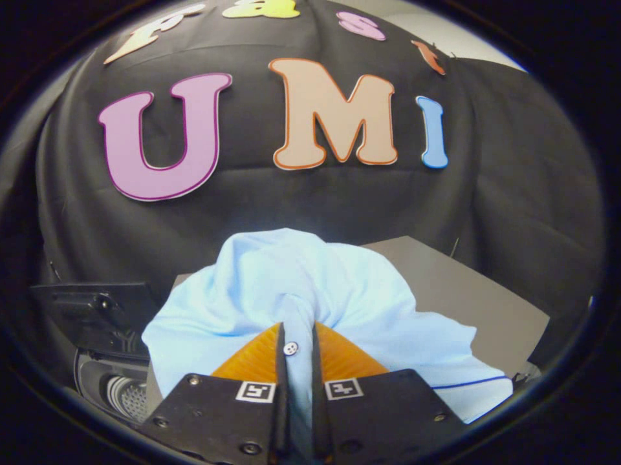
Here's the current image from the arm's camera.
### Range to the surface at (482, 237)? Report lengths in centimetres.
67.2

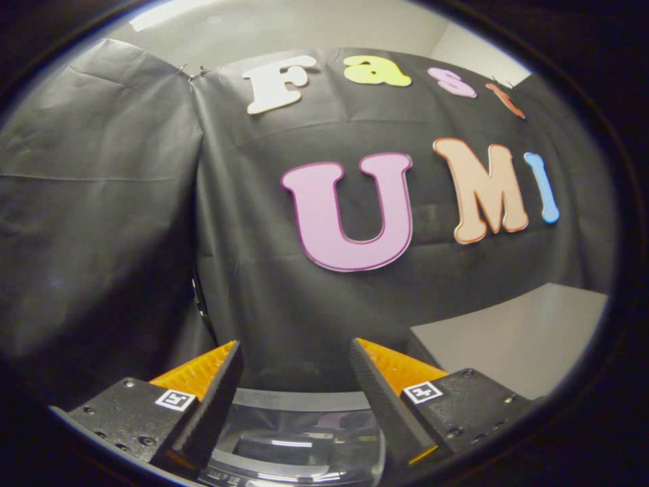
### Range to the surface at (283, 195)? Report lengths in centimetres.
48.4

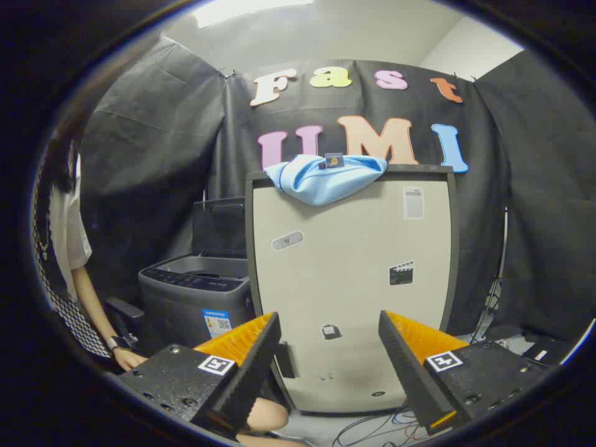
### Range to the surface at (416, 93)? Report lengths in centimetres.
66.8

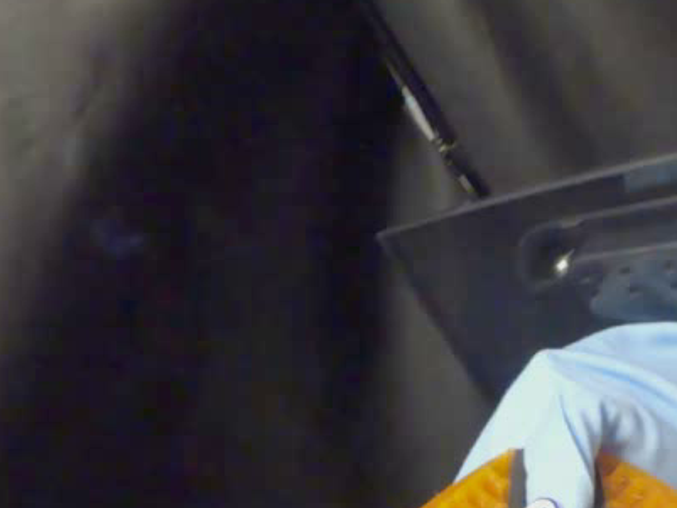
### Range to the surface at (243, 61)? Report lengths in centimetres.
37.6

